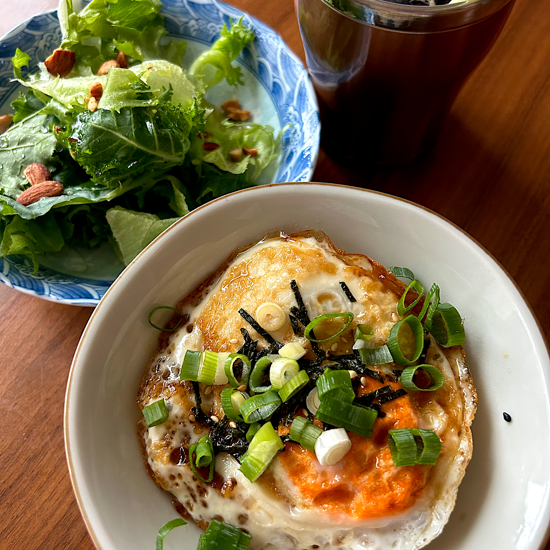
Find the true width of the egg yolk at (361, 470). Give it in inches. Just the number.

1.6

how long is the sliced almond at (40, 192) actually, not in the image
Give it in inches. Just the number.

0.9

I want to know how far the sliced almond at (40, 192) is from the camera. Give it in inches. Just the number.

13.6

